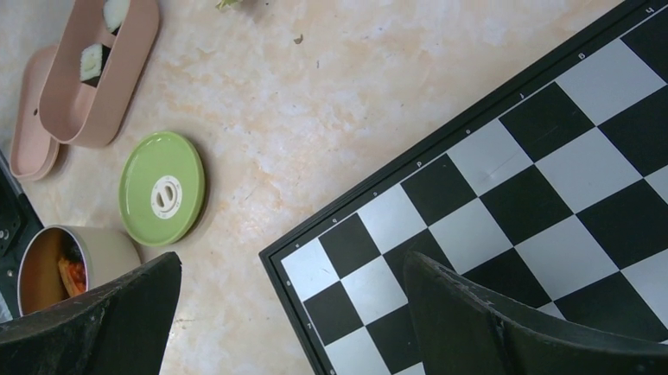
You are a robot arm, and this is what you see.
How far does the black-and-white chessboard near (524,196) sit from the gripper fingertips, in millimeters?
Approximately 154mm.
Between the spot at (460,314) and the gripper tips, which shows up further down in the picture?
In the picture, the spot at (460,314) appears further down.
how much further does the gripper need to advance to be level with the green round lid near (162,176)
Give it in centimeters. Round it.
19cm more.
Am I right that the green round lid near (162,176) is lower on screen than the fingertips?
No.
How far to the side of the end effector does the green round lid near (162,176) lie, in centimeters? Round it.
Probably 13cm left.
